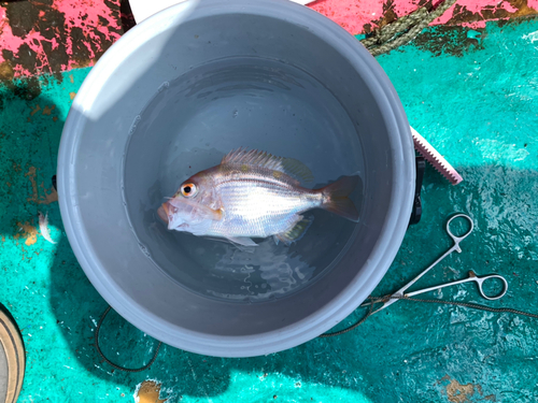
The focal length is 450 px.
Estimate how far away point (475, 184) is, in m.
0.41
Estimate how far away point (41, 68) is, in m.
0.43
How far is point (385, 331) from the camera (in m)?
0.41
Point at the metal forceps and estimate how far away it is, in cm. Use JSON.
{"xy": [437, 261], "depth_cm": 40.4}
